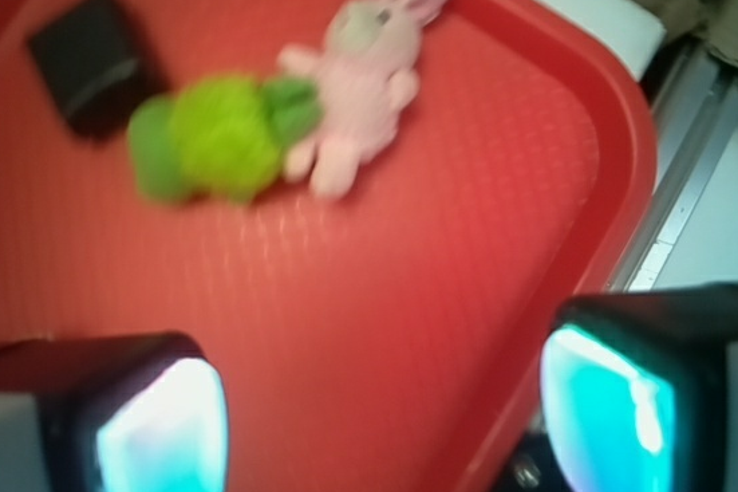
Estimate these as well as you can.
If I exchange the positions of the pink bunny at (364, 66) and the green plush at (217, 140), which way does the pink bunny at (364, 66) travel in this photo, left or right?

Left.

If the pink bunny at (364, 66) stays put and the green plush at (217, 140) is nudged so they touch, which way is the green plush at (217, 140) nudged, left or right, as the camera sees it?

Right.

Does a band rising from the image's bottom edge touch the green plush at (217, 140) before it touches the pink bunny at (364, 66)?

Yes.

